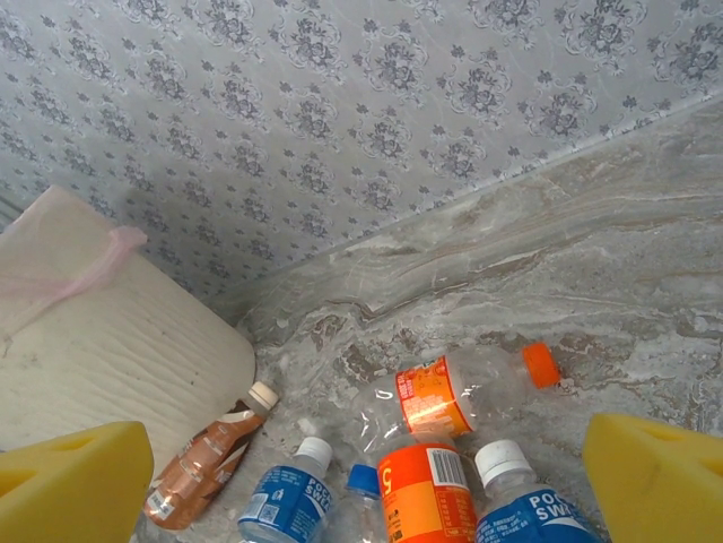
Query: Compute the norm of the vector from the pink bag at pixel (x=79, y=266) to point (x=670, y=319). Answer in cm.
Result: Best guess: 49.1 centimetres.
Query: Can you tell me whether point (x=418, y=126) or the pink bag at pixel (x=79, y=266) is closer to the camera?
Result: Looks like the pink bag at pixel (x=79, y=266).
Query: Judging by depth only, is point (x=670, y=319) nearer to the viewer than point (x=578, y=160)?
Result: Yes.
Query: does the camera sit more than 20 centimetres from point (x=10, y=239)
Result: Yes.
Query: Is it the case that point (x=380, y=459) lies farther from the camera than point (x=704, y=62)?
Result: No.
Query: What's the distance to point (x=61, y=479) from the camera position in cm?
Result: Approximately 6.8 centimetres.
